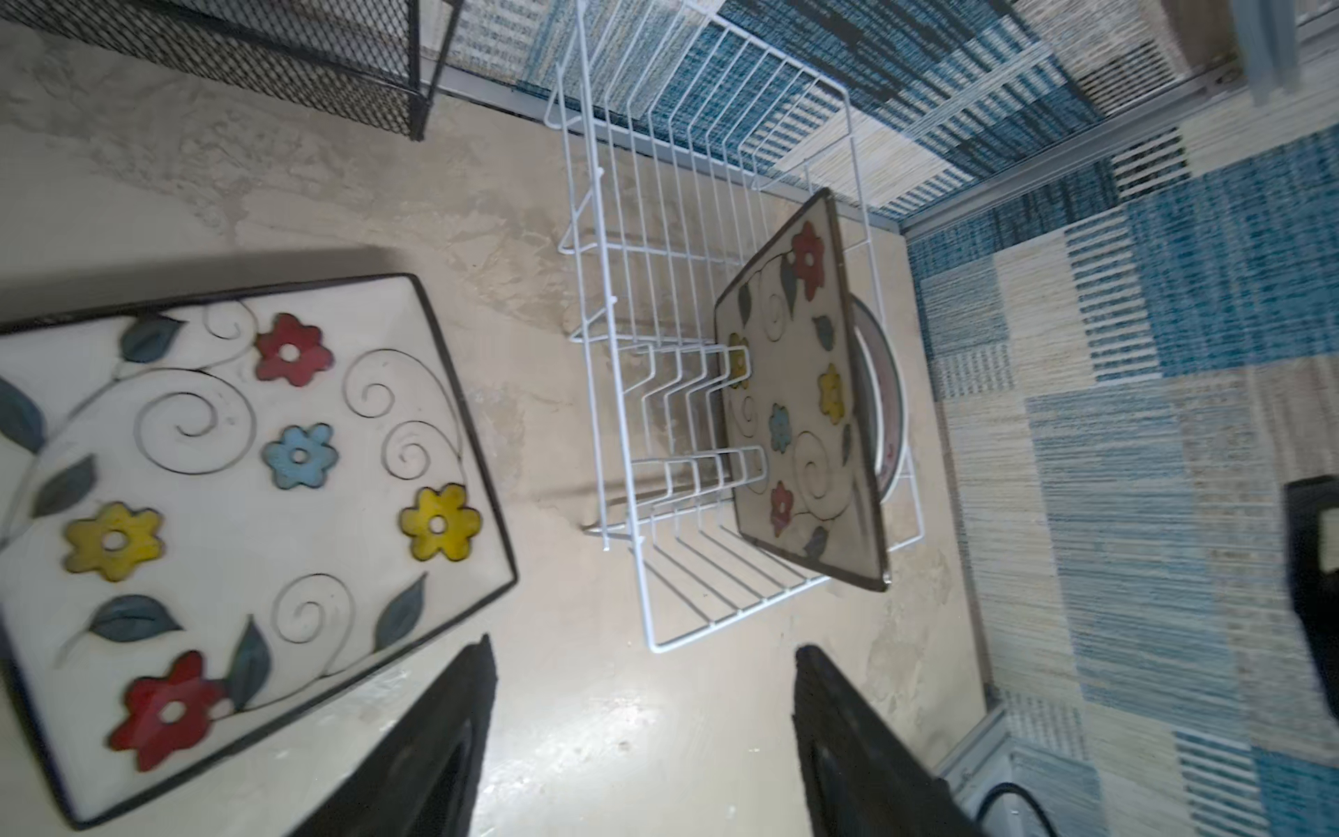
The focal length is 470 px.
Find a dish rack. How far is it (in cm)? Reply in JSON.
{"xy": [671, 88], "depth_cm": 44.8}
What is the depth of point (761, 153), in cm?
55.9
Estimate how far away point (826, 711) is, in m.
0.084
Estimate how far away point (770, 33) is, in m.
0.415
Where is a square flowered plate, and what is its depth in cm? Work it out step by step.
Position in the image: (253, 530)
Edges: (160, 304), (292, 719)
Apparent size = sqrt((292 - 160)**2 + (719 - 304)**2) = 435 px
True size ~ 20.8 cm
Depth = focal length * true size / apparent size = 470 * 20.8 / 435 = 22.5 cm
